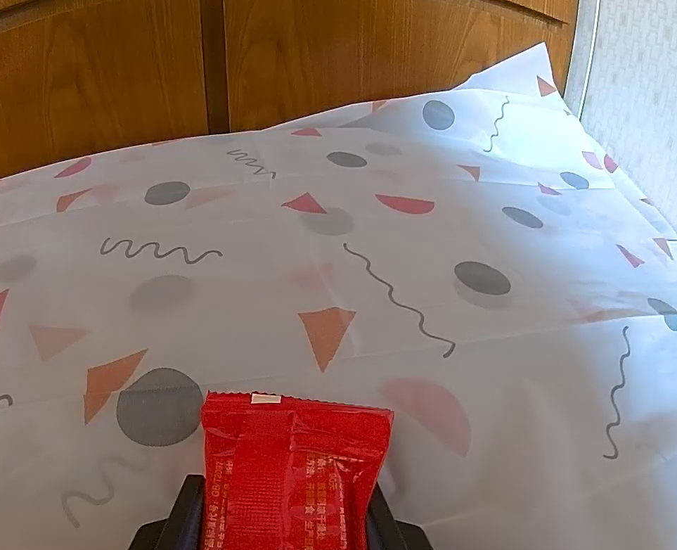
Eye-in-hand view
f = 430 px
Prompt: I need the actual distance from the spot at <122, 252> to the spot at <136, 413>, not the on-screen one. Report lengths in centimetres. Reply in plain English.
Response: The distance is about 10.8 cm.

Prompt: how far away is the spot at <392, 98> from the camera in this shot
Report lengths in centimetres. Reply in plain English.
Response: 39.8 cm.

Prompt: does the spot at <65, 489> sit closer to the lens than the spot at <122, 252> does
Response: Yes

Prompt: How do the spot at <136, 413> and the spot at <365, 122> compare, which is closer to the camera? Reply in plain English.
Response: The spot at <136, 413>.

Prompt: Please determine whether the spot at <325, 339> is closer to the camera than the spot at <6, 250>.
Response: Yes

